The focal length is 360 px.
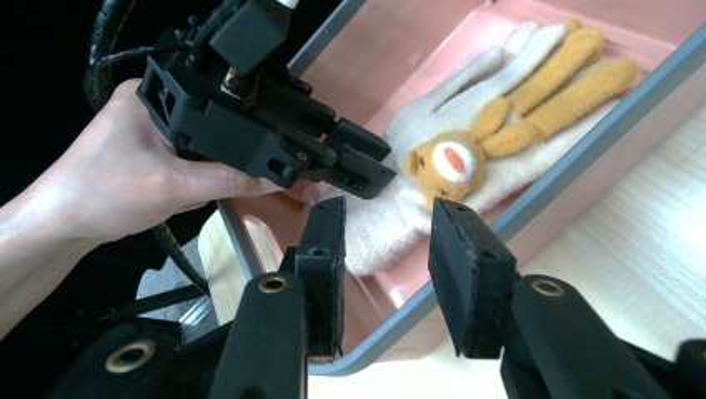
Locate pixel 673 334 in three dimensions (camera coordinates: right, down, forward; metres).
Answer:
(0.146, 0.062, 0.163)

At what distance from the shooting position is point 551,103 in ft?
0.675

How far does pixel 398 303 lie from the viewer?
0.241m

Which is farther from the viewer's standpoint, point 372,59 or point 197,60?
point 372,59

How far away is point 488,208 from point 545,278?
0.465 feet

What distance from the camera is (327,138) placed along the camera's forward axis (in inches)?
9.08

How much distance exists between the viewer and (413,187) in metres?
0.216

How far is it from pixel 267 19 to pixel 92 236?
0.149 m

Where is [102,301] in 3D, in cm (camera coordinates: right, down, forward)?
(-82.4, 33.8, 118.3)

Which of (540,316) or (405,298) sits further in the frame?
(405,298)

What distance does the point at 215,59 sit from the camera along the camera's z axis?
16.5 centimetres

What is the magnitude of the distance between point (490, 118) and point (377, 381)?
177 millimetres

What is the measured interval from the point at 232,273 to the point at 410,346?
0.216 meters

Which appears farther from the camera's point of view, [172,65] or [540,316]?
[172,65]

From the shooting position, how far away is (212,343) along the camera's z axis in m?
0.063

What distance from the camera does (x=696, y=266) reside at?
0.168 m

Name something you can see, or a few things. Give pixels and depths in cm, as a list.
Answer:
- cream rabbit glove [465,157]: 19.5 cm
- pink basket [578,153]: 12.9 cm

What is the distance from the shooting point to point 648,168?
7.58 inches
